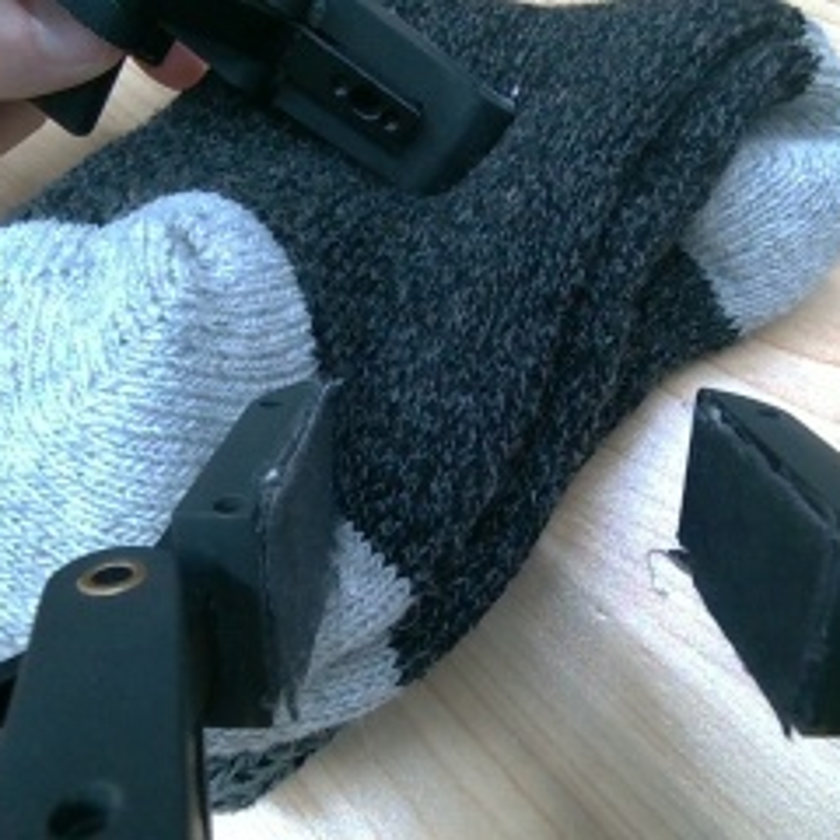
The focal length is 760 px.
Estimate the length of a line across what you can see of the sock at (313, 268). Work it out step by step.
True size ≈ 10.4 cm
Opposite edges: (162, 116), (552, 509)
Size in the image = sqrt((552 - 162)^2 + (509 - 116)^2) = 554 px
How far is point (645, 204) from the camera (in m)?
0.13
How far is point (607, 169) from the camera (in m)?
0.13
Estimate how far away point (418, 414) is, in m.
0.12
